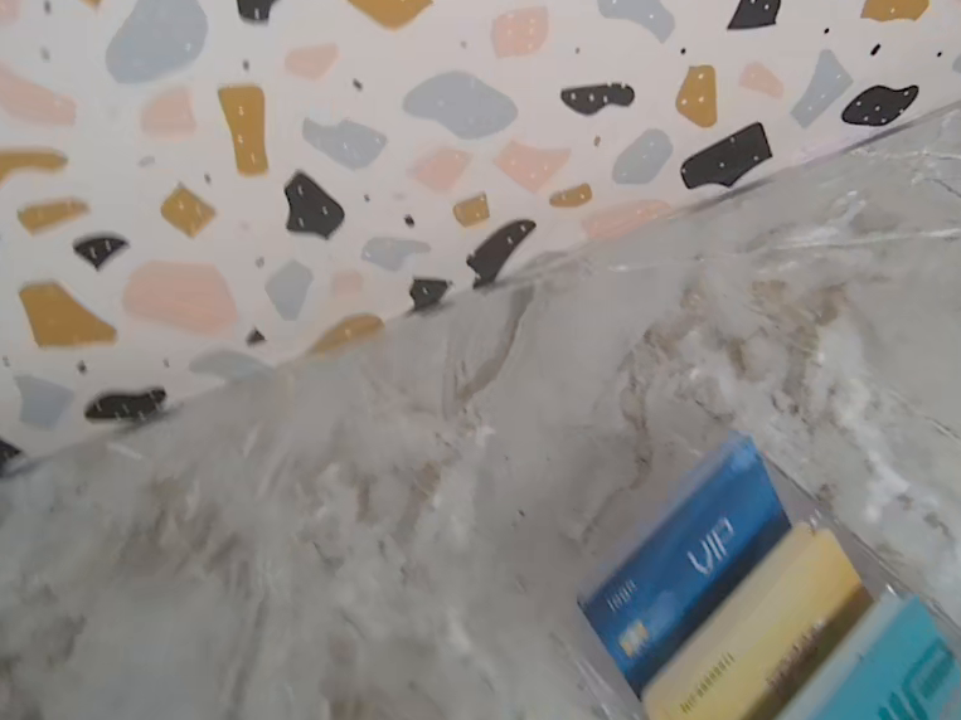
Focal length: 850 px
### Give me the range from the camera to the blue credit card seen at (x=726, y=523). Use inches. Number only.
12.2

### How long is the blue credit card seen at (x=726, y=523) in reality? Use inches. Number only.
3.3

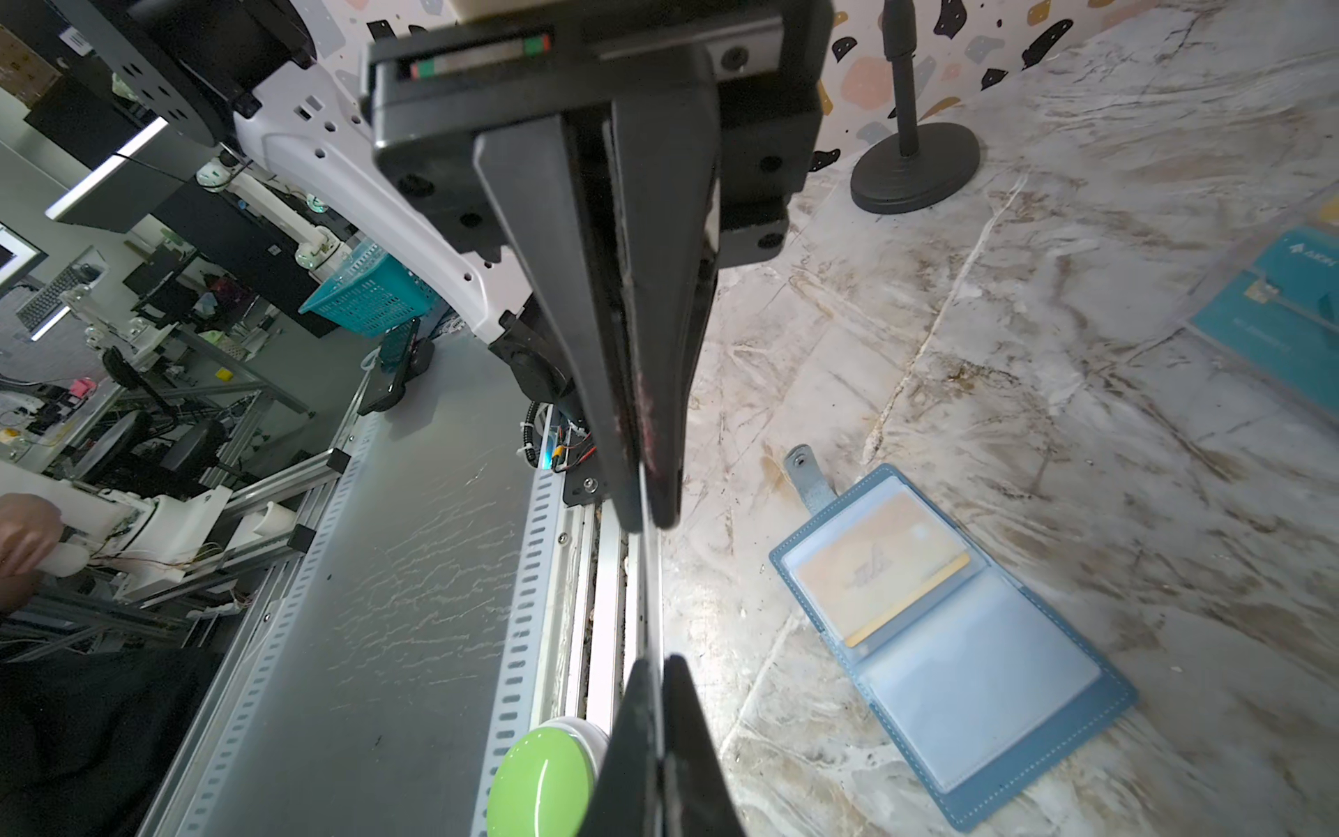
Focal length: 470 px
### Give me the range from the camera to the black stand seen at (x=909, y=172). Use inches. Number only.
17.9

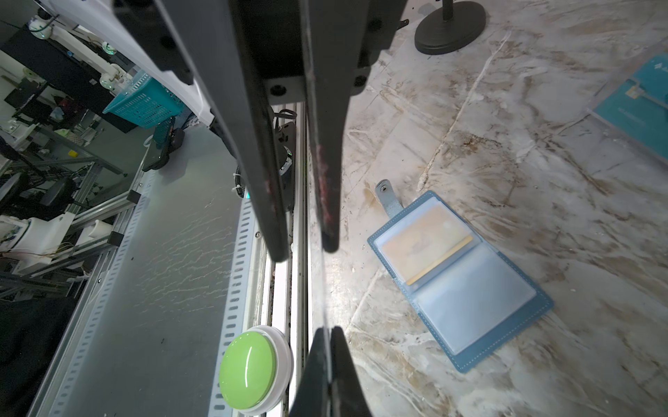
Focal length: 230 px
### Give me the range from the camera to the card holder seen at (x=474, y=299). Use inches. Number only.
9.0

